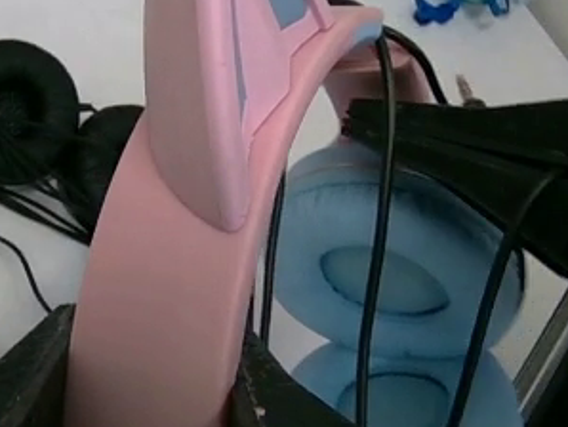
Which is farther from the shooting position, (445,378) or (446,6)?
(446,6)

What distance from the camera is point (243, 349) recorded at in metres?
0.119

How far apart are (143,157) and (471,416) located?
0.169 meters

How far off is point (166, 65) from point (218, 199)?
0.066 feet

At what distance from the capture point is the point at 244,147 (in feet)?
0.355

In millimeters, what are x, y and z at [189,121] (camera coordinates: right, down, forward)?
(-13, -13, 105)

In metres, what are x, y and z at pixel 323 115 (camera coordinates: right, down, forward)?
(0.025, -0.067, 0.527)

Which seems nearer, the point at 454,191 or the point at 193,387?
the point at 193,387

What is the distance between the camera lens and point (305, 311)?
0.833ft

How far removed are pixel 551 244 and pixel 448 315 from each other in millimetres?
74

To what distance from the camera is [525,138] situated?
0.560ft

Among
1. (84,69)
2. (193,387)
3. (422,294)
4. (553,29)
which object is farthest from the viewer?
(553,29)

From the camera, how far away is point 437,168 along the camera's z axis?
0.611 feet

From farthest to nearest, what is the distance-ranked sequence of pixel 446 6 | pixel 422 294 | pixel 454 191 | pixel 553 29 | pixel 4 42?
pixel 553 29, pixel 446 6, pixel 4 42, pixel 422 294, pixel 454 191

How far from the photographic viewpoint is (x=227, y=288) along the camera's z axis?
0.356ft

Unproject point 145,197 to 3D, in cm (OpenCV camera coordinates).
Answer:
(-2.1, -0.2, 11.4)

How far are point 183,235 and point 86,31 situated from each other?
0.357 m

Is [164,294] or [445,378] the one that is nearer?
[164,294]

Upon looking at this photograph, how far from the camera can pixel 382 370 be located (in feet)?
0.832

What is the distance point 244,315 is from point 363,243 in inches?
4.66

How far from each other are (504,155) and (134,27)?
332 mm

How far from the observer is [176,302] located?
0.361 ft

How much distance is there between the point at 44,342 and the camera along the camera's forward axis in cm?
11.9
